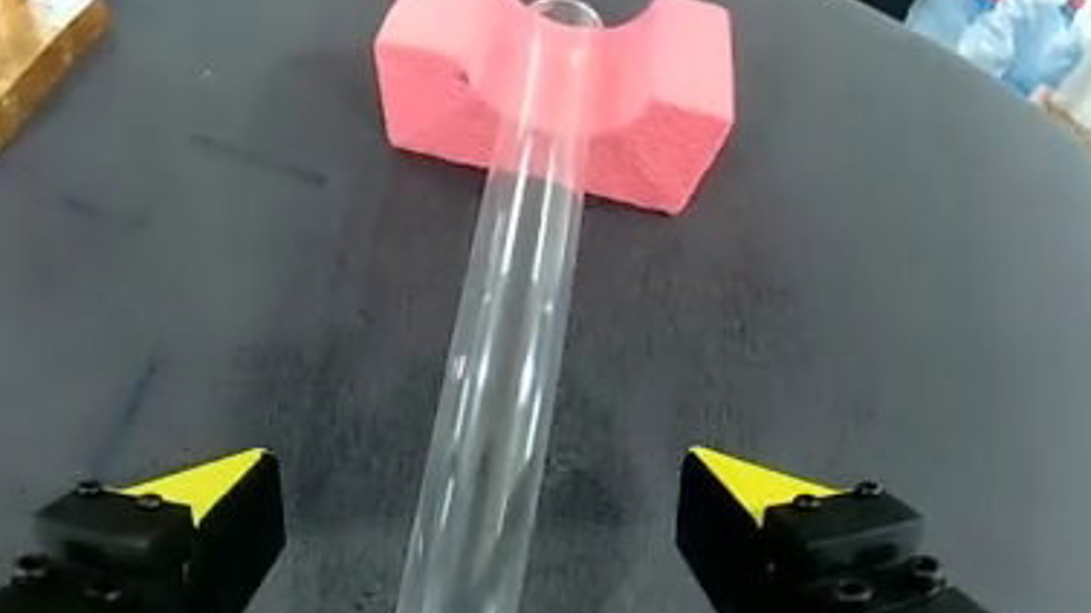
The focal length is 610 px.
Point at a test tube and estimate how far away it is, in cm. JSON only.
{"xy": [510, 235], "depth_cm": 13.5}
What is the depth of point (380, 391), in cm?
12.9
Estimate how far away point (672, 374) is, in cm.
13.8
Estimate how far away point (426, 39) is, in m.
0.131
